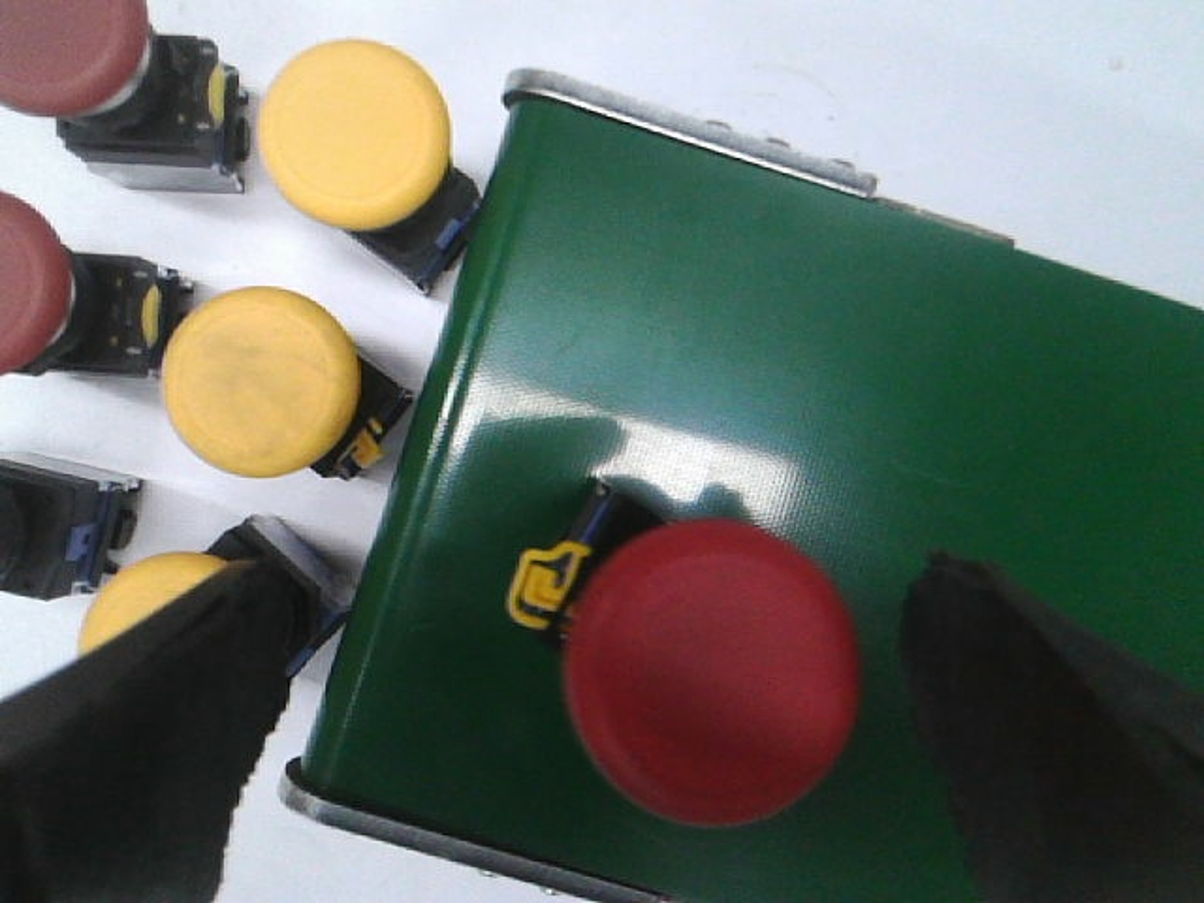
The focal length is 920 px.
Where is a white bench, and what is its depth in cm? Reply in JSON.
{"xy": [1054, 111], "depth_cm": 27.4}
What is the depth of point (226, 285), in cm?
25.6
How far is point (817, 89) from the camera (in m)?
0.270
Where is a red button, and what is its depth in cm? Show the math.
Position in the image: (708, 668)
Edges: (711, 520), (711, 826)
Size in pixels = 826 − 520 = 306 px
Real size ≈ 4.5 cm
Distance = focal length × real size ÷ size in pixels = 920 × 4.5 ÷ 306 = 13.5 cm
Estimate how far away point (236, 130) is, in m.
0.236
